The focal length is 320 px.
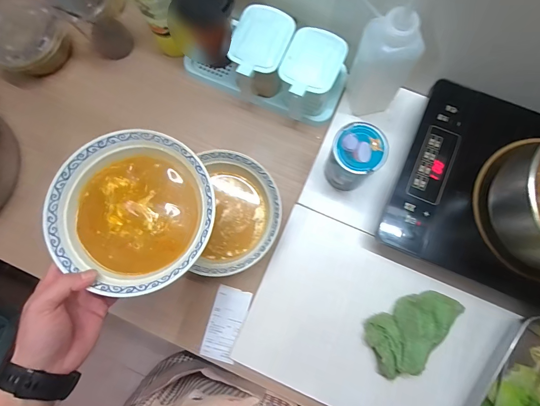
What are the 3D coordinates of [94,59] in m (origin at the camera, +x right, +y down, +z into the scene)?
(-0.335, -0.274, 0.612)

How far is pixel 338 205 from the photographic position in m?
0.529

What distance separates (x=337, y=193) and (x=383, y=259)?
13.0 centimetres

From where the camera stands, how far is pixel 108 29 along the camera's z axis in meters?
0.588

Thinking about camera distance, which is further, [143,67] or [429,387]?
[143,67]

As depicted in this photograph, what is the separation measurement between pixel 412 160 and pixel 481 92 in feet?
0.513

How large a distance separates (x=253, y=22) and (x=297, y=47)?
7.7 centimetres

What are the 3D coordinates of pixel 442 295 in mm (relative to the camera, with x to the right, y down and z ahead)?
(267, 143, 484)

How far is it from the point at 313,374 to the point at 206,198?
332 mm

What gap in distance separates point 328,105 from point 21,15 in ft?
1.842

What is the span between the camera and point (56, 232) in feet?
1.172

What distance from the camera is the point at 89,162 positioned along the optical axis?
377 millimetres

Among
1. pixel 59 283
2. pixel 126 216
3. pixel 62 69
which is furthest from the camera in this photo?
pixel 62 69

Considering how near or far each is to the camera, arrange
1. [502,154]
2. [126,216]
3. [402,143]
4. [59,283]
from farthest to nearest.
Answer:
[402,143] → [502,154] → [126,216] → [59,283]

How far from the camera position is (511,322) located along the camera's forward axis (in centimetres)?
46.8

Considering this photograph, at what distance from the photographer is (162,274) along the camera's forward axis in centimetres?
35.4

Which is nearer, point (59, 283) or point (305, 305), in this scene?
point (59, 283)

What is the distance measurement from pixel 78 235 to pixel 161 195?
0.103m

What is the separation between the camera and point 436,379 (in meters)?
0.461

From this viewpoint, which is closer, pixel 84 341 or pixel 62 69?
pixel 84 341

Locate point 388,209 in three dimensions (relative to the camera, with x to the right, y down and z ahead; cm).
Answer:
(17.8, 1.0, 47.0)

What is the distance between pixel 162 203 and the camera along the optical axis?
39.0 cm

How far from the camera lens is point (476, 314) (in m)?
0.476
